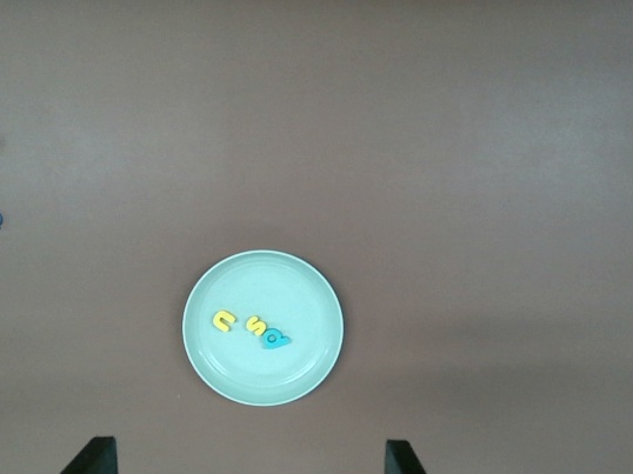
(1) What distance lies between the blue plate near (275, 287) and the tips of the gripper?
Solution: 415 mm, roughly.
